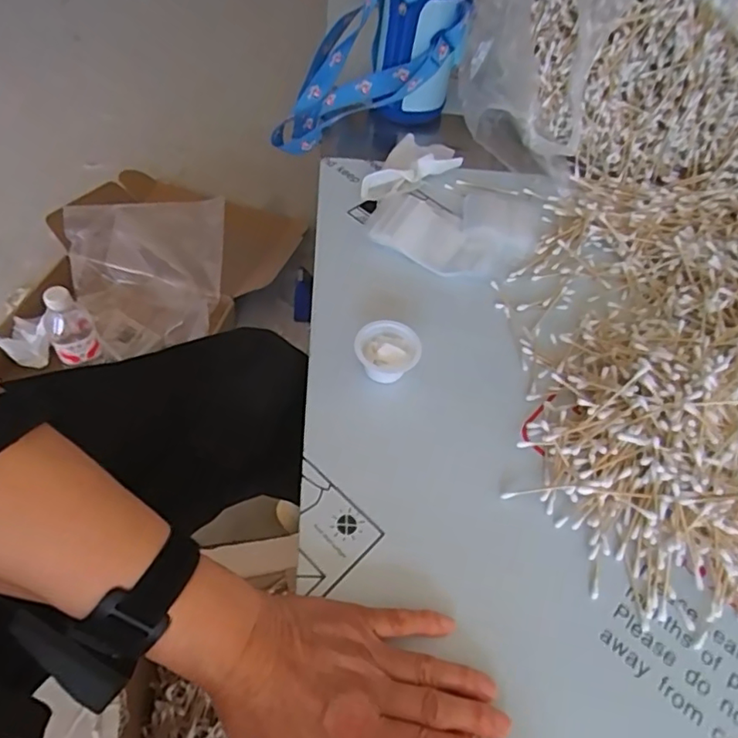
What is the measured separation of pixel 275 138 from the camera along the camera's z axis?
72.0cm

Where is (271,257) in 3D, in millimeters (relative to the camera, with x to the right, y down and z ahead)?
(-235, -273, 1367)

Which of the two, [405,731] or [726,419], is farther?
[726,419]

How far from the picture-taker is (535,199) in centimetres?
61.7

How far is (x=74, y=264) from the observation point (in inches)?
39.88

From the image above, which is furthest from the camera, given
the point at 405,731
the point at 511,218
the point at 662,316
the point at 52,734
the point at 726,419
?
the point at 52,734

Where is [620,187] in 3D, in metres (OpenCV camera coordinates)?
(0.294, -0.212, 0.639)

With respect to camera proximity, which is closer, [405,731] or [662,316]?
[405,731]

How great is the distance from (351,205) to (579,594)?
16.81 inches

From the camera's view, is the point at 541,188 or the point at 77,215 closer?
the point at 541,188

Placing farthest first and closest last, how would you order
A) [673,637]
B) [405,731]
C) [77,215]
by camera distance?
[77,215] → [673,637] → [405,731]

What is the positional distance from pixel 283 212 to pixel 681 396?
3.483 feet

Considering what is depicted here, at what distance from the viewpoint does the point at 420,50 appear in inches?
25.01

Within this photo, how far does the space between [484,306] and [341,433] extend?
0.18 metres

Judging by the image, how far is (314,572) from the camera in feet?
1.25

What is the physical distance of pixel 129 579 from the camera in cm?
28.6

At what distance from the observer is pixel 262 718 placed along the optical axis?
301mm

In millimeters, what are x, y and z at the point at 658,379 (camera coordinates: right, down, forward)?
(228, 8, 436)

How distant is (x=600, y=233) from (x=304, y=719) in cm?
51.8

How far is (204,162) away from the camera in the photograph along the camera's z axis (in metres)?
1.31

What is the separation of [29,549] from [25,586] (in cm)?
2.3

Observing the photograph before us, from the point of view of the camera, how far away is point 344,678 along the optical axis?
0.32m

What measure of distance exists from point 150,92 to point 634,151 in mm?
1284
